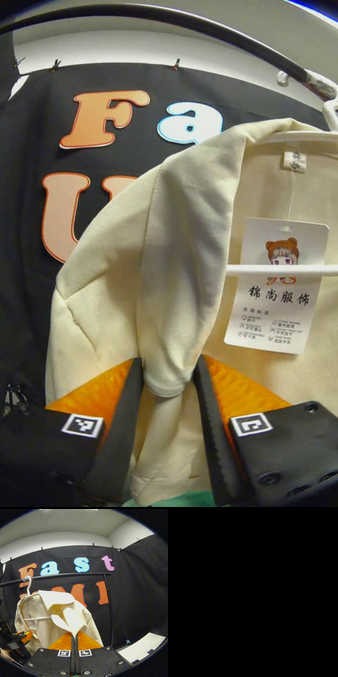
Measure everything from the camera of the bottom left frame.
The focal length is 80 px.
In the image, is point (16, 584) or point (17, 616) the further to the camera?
point (16, 584)

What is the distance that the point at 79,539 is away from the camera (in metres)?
1.041

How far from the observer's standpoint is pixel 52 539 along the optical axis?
90.0 centimetres

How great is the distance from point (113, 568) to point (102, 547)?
467mm

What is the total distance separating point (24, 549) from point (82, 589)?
1.264 meters

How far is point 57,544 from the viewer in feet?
2.996

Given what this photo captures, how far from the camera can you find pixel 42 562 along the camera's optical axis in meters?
0.817

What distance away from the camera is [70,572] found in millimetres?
875

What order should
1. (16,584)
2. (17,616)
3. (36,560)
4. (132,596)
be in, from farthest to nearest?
(132,596)
(36,560)
(16,584)
(17,616)

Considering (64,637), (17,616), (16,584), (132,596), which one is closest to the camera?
(64,637)

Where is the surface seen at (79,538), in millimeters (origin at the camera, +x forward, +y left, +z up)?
(1045, 25, 1152)

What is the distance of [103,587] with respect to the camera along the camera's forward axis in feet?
3.066

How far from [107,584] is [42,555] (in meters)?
0.994

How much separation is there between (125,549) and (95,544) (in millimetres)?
603

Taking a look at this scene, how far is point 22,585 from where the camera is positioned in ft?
2.329

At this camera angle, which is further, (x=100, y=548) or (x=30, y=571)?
(x=100, y=548)

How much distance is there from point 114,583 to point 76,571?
21.72 inches

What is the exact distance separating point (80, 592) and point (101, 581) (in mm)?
318

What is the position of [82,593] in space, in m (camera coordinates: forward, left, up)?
(0.862, 0.020, -0.008)

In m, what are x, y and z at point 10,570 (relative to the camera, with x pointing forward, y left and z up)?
(0.670, 1.083, 0.411)

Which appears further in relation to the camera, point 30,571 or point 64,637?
point 30,571

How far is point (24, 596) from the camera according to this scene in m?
0.244

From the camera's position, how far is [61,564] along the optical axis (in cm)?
86.2
